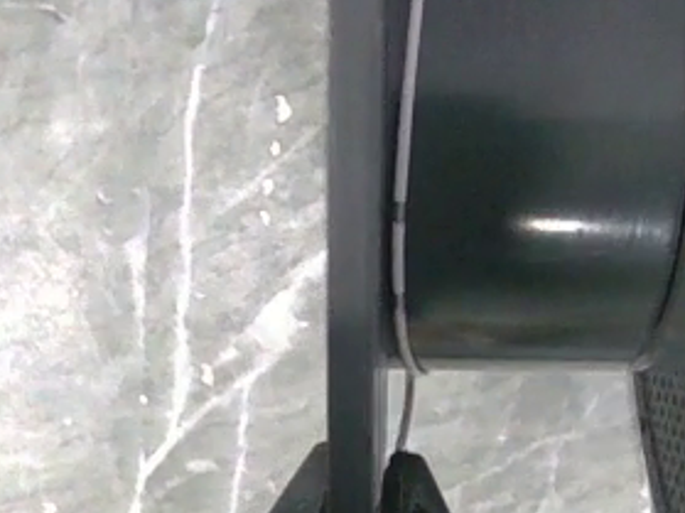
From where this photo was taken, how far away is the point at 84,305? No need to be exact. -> Looks like 30 centimeters.
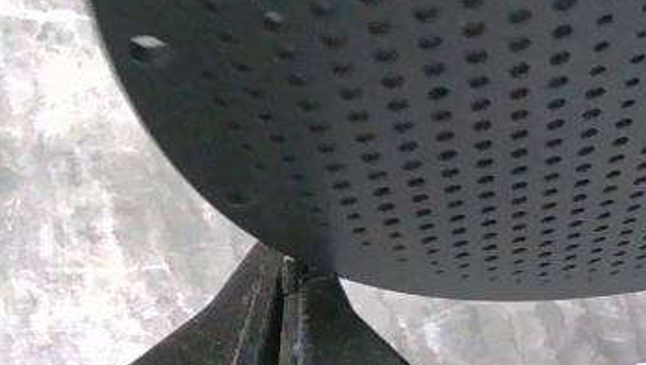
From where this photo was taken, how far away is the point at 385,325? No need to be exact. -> Looks like 30 centimeters.
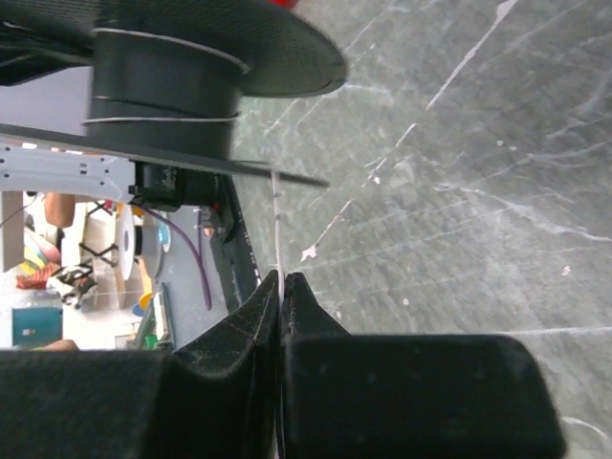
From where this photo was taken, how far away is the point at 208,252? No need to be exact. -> Looks like 75 centimeters.
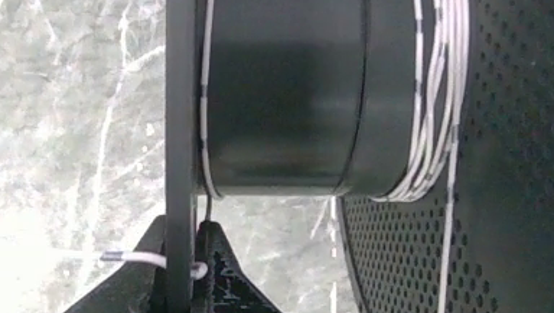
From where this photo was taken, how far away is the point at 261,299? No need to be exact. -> Looks like 9 centimeters.
